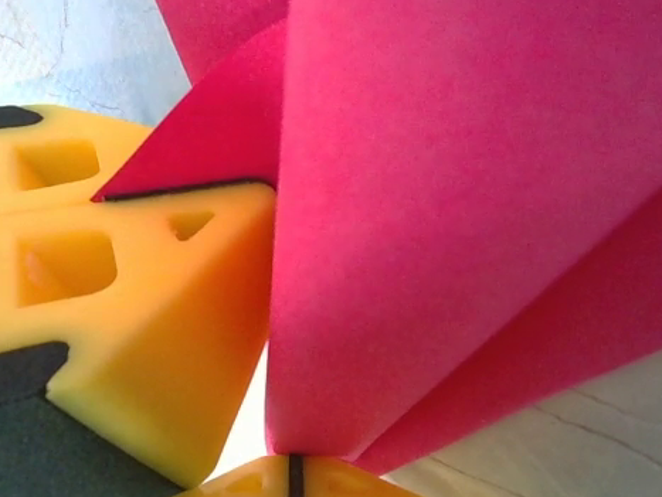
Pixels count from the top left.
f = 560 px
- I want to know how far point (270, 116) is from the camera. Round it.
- 7cm
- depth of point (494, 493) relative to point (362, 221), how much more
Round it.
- 2cm
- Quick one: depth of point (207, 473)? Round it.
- 7cm
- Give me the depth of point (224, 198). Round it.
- 7cm
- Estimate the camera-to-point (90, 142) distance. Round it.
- 7cm
